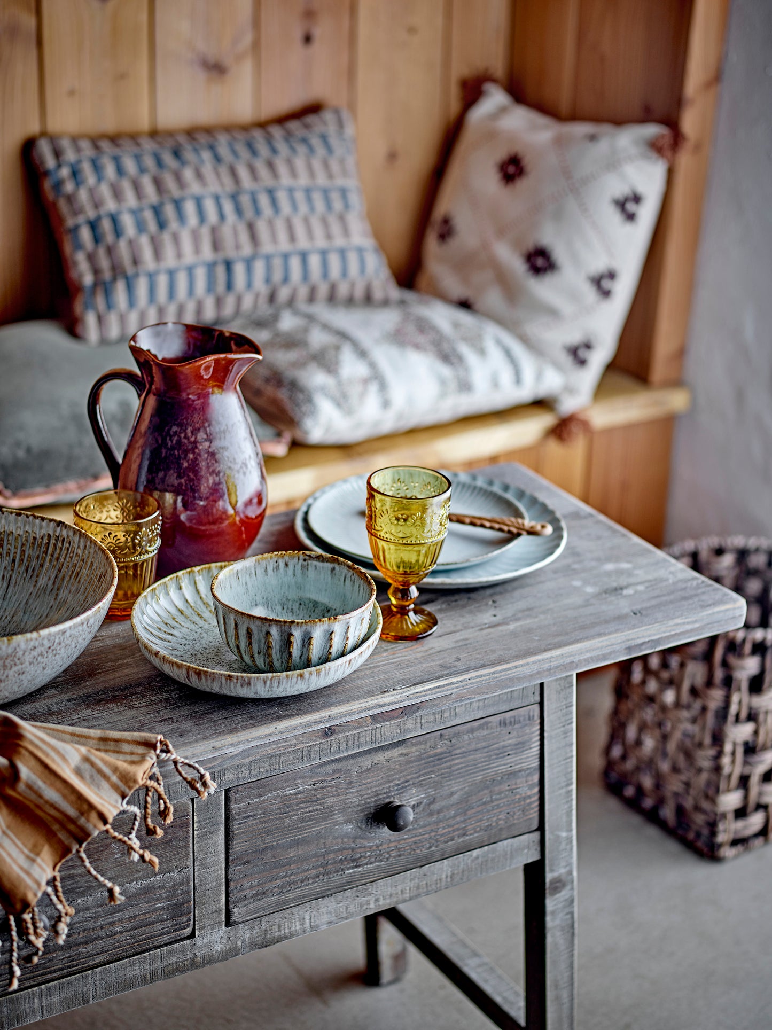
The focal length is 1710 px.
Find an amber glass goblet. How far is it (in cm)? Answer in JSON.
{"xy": [406, 542], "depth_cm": 164.3}
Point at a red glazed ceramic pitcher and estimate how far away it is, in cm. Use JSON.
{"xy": [189, 442], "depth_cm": 169.8}
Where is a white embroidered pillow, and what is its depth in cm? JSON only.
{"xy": [384, 367], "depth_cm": 251.9}
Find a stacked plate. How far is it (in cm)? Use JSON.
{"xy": [460, 544], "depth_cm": 183.2}
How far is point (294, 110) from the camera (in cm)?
289.3
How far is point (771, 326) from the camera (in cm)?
269.0
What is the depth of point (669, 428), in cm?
295.4
